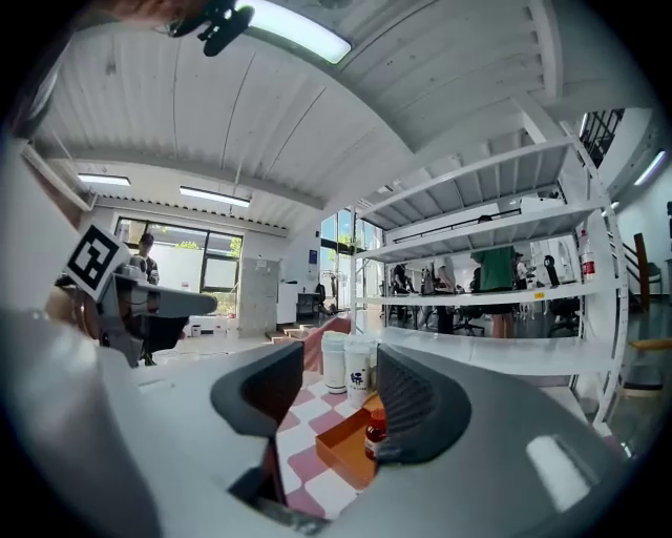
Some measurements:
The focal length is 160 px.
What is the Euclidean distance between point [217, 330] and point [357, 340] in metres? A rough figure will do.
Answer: 3.8
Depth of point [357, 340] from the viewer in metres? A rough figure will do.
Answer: 0.4
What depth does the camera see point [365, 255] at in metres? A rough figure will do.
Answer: 1.4
